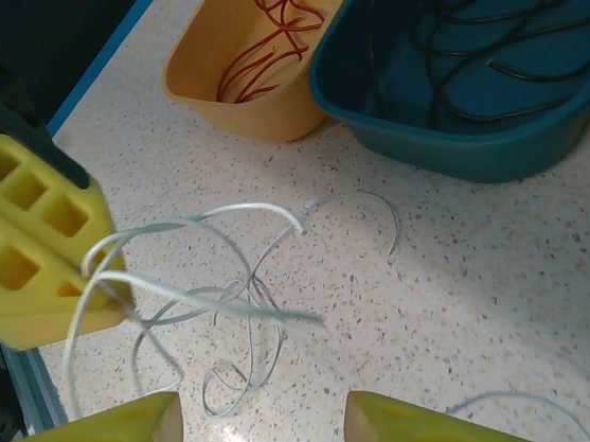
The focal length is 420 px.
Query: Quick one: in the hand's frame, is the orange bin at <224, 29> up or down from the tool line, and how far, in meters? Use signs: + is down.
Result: -0.095
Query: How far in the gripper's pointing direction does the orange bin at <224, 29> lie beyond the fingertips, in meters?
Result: 0.390
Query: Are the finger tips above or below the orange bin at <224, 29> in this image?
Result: below
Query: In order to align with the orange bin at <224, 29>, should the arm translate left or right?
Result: left
